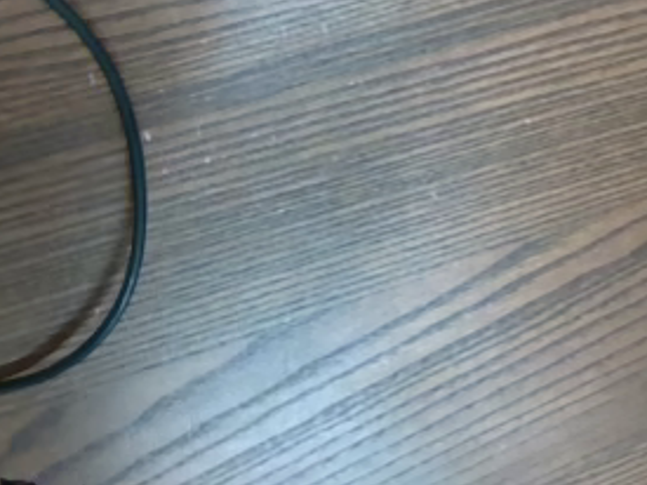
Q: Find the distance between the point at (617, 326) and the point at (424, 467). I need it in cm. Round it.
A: About 10 centimeters.
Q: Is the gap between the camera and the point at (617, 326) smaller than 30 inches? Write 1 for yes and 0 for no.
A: 1
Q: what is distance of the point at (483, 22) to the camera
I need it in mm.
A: About 253 millimeters.
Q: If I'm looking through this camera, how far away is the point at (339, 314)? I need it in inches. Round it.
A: About 11 inches.
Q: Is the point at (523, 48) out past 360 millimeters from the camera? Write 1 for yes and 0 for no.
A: 0
